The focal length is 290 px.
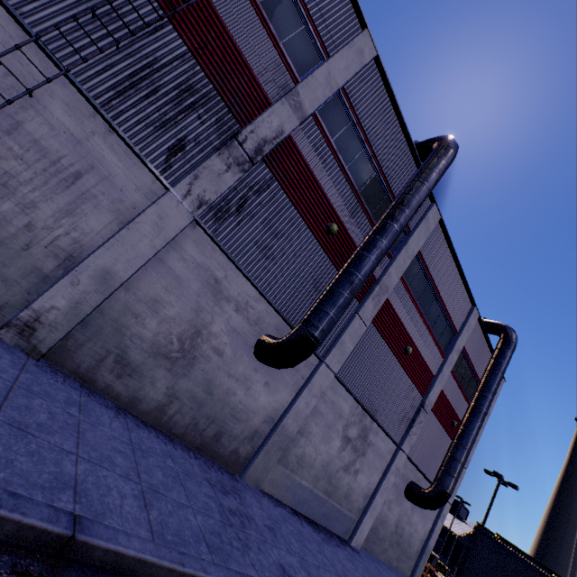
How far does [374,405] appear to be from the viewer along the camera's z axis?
13773 millimetres

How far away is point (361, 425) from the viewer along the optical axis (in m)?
13.4

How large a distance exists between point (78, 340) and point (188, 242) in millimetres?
3586

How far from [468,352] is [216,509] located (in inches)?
722

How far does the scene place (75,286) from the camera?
662cm

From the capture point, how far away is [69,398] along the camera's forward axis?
5.94 metres

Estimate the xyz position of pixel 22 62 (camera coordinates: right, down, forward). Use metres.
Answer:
(-5.46, -4.65, 5.94)

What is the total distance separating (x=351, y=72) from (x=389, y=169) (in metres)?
4.03

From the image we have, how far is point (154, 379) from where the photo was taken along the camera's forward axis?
800 centimetres

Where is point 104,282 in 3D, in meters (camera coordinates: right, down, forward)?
(-4.43, -0.14, 6.93)

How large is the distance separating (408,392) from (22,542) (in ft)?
51.4

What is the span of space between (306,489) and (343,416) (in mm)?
3197

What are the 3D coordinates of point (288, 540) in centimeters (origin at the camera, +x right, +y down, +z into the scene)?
(-1, 695, 795)

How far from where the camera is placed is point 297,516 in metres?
10.9

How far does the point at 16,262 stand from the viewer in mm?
6180

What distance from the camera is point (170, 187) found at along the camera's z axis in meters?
7.52

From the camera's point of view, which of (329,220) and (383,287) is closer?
(329,220)

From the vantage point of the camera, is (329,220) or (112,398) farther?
(329,220)

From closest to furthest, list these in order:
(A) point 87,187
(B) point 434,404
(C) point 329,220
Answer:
(A) point 87,187, (C) point 329,220, (B) point 434,404

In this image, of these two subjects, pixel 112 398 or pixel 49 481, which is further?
pixel 112 398

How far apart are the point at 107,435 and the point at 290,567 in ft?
16.7

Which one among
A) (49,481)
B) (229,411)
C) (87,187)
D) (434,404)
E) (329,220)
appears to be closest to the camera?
(49,481)

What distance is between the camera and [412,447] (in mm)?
16109
